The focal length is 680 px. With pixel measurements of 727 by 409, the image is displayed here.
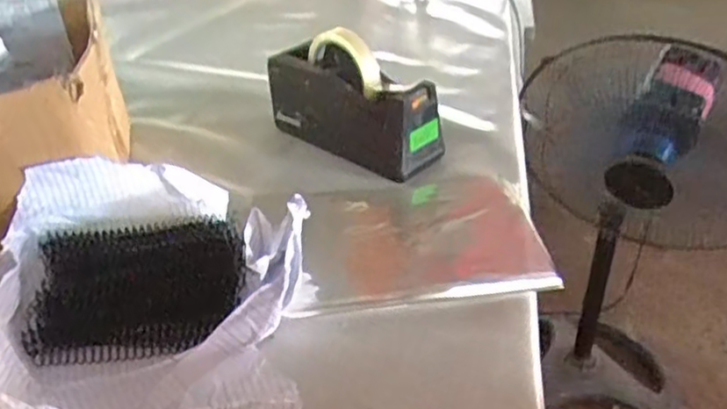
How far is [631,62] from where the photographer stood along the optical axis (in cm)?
90.0

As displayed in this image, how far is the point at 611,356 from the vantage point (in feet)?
4.842

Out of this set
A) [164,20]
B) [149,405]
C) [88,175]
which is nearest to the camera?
[149,405]

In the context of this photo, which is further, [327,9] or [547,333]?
[547,333]

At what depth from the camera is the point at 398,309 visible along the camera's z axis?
0.544 m

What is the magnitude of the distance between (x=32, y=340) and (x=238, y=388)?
6.69 inches

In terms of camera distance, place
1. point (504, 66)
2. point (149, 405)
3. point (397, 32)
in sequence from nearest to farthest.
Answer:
point (149, 405) → point (504, 66) → point (397, 32)

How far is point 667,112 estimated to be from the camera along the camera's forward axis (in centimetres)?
90.7

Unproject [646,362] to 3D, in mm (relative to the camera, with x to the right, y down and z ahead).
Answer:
(618, 346, 1480)

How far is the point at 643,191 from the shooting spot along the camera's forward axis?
3.017 feet

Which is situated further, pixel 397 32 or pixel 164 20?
pixel 164 20

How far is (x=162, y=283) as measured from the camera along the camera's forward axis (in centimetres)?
56.2

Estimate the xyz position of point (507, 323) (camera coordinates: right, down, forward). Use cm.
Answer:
(11.3, 9.3, 52.9)

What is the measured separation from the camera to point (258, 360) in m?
0.501

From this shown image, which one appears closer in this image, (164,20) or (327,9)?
(327,9)

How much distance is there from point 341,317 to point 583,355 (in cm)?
107.5

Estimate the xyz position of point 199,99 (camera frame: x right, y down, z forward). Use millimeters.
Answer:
(-206, -132, 852)

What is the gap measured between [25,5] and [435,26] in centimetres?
56.3

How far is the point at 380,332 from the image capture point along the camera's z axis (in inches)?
20.67

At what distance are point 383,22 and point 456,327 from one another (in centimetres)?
63.0

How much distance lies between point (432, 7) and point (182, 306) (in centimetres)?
74.7

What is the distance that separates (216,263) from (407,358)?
0.599 feet

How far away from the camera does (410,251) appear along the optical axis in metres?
0.631
